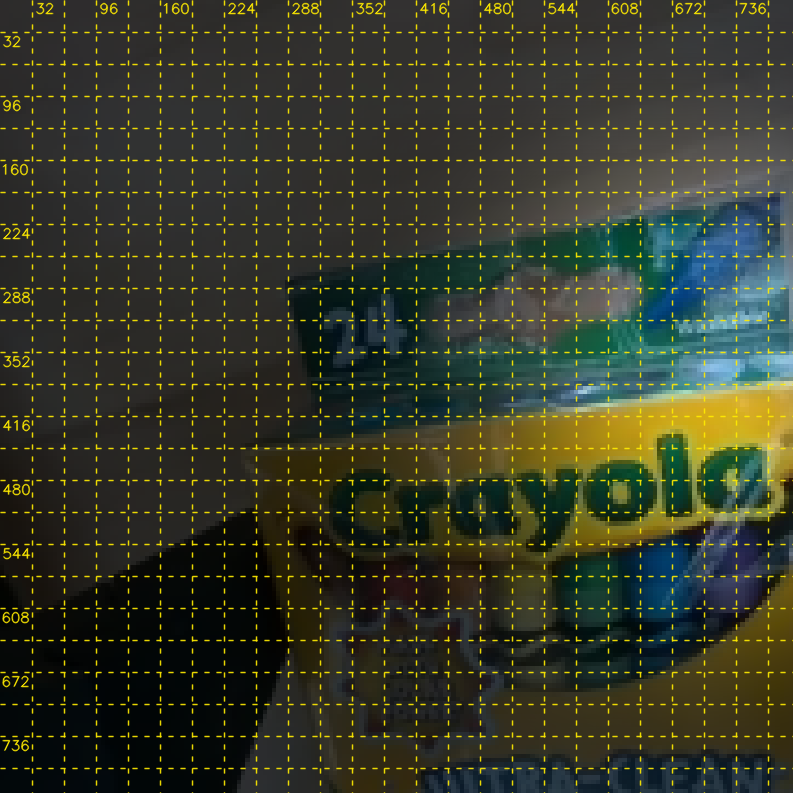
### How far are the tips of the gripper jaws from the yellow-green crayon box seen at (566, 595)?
about 27 millimeters

